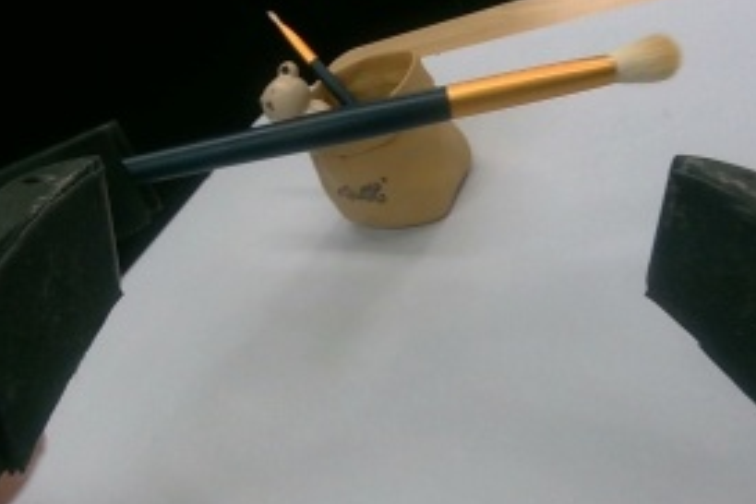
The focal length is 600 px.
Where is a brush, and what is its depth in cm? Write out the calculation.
Pixel: (289, 137)
Opposite edges: (134, 178), (679, 53)
Apparent size = √((679 - 134)² + (178 - 53)²) = 559 px
True size ≈ 12.0 cm
Depth = focal length · true size / apparent size = 600 · 12.0 / 559 = 12.9 cm
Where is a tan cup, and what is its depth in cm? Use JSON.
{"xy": [391, 175], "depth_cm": 30.8}
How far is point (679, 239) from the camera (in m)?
0.084
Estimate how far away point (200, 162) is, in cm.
13.9
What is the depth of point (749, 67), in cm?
28.1
